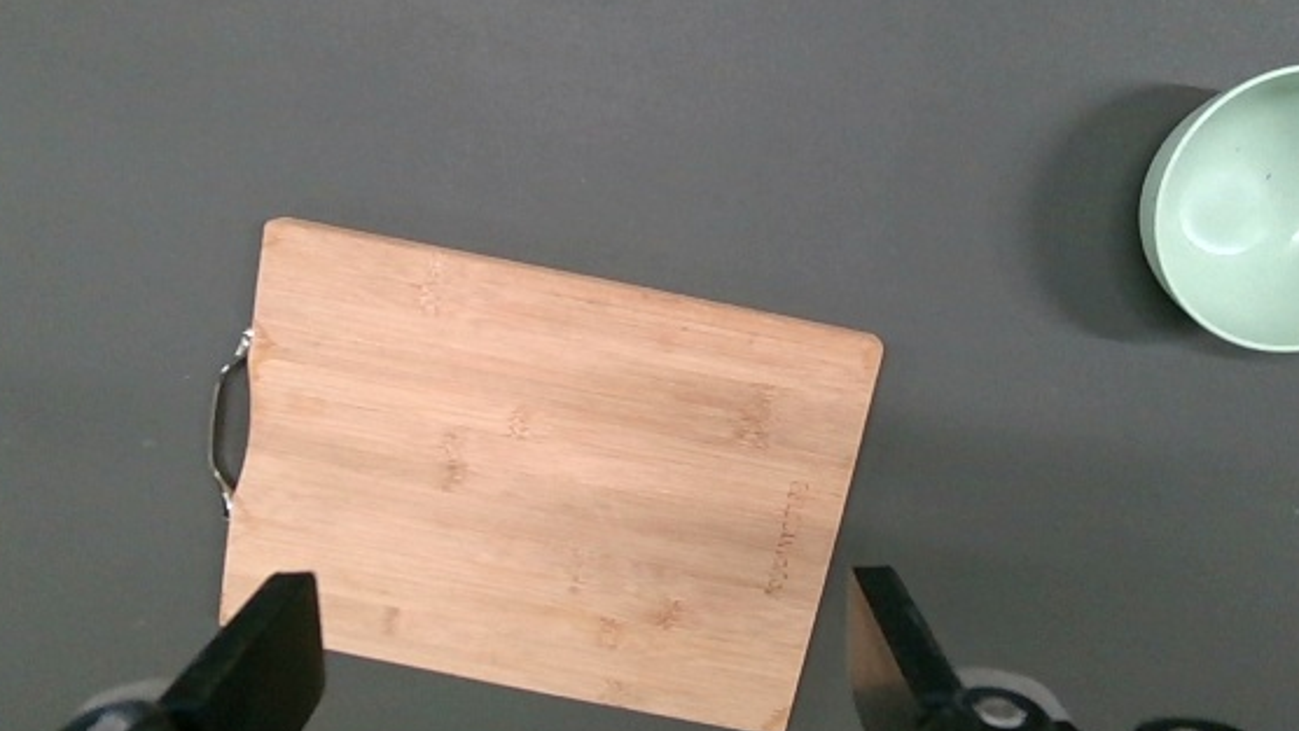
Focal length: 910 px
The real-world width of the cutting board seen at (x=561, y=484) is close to 32.9 centimetres.
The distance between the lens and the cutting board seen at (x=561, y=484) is 50.0 centimetres.
